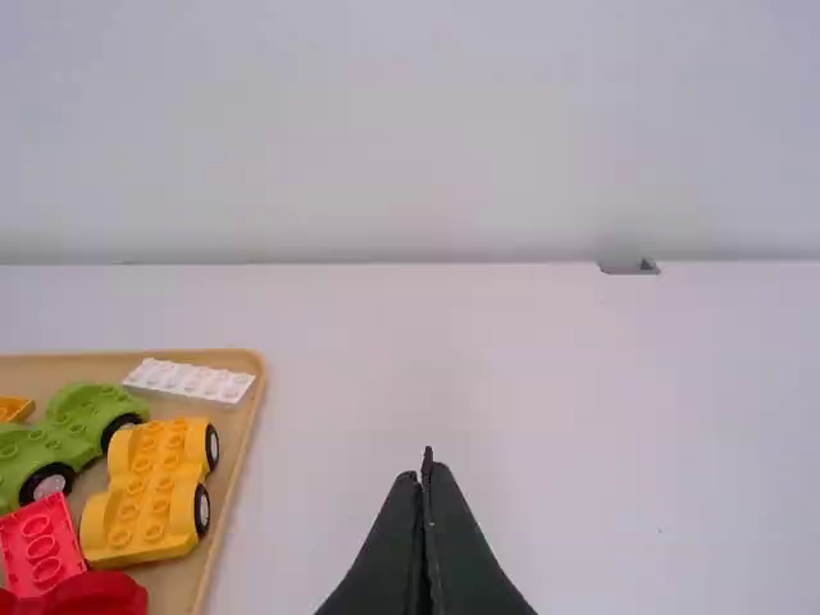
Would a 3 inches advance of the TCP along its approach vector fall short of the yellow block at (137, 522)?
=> Yes
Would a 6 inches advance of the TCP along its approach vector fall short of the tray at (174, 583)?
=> No
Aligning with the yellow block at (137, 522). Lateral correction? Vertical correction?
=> 6.0 inches left, 5.8 inches down
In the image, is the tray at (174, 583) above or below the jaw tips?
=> Below
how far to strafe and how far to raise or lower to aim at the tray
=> 5.1 inches left, 6.7 inches down
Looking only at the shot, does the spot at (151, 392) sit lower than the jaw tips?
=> No
